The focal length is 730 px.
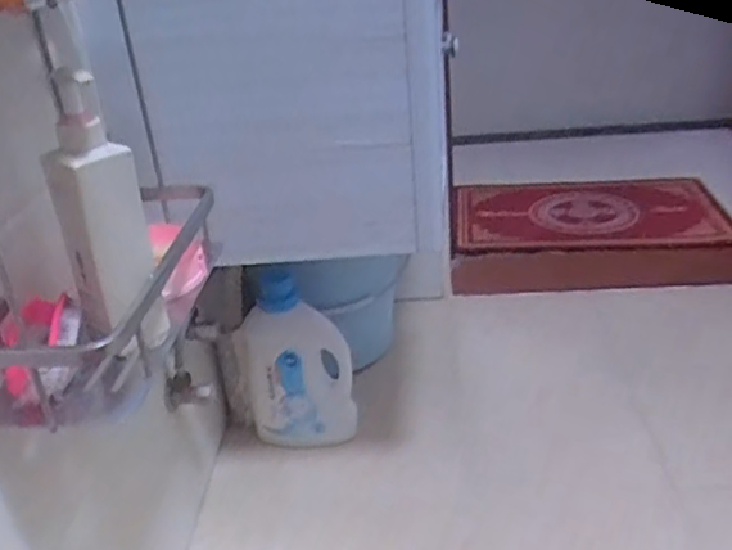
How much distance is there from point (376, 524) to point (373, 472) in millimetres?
93

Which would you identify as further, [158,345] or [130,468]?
[130,468]

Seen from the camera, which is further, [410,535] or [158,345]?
[410,535]

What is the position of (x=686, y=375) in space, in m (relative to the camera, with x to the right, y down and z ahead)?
(0.553, 0.174, 1.261)

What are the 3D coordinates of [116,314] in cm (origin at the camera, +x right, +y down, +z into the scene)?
(-21.6, 3.4, 63.3)

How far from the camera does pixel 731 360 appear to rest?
130.8cm

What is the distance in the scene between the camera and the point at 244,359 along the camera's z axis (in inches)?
47.83

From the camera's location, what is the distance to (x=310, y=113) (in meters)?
0.923

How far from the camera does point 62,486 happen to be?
70.3 centimetres

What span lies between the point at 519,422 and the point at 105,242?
76.4 cm

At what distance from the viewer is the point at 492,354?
1.291m

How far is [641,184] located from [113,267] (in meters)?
1.915

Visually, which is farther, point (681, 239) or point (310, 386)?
point (681, 239)

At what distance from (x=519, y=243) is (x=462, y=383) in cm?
71.0

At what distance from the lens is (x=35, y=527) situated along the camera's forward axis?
0.669m

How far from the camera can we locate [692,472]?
110.3cm

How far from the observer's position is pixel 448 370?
4.321 feet

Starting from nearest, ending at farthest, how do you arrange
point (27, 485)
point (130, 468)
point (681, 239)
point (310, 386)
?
point (27, 485) → point (130, 468) → point (310, 386) → point (681, 239)

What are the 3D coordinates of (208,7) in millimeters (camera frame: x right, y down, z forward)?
(-201, -343, 935)

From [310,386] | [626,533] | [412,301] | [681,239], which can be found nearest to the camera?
[626,533]

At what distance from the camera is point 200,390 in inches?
39.42

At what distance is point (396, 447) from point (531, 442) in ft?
0.700

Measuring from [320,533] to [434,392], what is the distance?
319 mm
